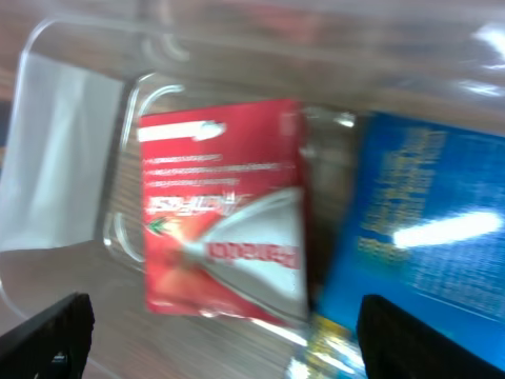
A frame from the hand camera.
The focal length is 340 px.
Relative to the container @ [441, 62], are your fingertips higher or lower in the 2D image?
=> lower
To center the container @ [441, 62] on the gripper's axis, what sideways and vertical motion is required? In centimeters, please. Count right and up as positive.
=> [+9.1, +6.0]
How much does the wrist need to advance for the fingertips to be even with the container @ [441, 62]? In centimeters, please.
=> 7.8
